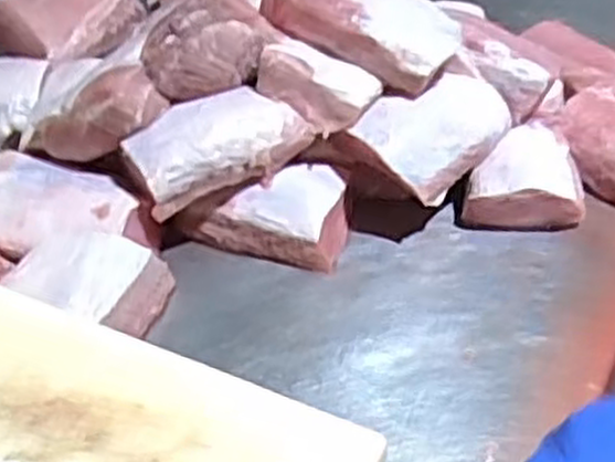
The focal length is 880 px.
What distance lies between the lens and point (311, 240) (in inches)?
32.55

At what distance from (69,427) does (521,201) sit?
522mm

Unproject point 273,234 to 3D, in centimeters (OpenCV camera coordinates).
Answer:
(-3.1, 0.4, 83.5)

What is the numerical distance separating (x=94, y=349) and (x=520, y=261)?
47.3cm

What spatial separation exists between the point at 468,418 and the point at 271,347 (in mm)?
178

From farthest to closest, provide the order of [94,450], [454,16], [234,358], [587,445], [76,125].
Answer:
[454,16] → [76,125] → [234,358] → [94,450] → [587,445]

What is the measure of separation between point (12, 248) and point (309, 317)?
0.911 feet

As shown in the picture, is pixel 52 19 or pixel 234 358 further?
pixel 52 19

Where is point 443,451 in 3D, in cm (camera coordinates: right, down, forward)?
(10.8, 17.5, 68.1)

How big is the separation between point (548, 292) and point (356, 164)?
0.741 ft

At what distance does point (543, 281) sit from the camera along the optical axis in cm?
83.8

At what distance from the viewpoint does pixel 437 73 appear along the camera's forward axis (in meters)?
0.870

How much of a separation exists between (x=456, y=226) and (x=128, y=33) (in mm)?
511

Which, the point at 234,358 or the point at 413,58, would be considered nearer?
the point at 234,358

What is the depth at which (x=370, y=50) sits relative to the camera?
847 mm

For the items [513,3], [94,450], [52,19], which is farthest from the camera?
[513,3]

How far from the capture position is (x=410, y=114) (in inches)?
33.92

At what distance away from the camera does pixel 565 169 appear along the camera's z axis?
34.95 inches

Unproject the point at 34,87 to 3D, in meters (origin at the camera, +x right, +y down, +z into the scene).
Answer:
(-0.288, -0.150, 0.981)

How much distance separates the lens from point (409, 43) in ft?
2.765

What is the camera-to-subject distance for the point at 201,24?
85.3 centimetres

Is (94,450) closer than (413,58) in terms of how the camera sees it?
Yes

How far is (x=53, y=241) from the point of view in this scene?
797 mm
